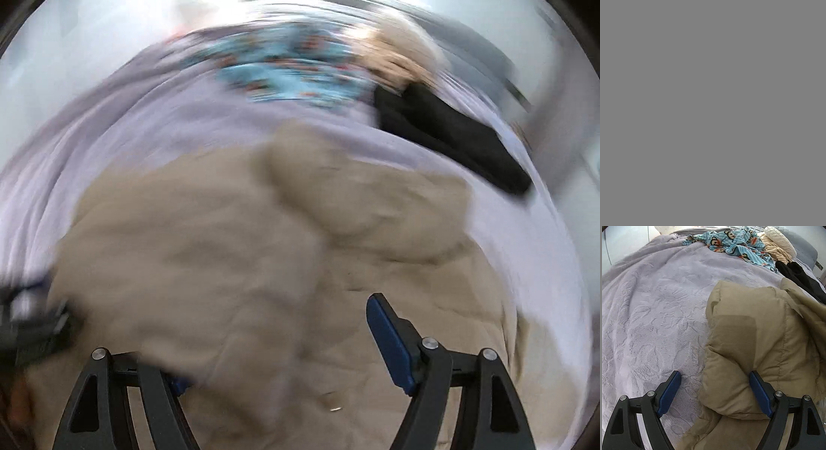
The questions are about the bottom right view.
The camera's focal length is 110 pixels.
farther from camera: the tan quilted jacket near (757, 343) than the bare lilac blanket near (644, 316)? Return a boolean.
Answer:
False
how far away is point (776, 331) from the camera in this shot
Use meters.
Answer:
0.109
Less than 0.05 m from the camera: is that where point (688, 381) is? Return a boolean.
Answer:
False
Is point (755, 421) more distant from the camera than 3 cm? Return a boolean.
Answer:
True
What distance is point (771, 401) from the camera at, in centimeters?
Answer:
6.0
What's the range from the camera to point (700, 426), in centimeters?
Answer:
7.7
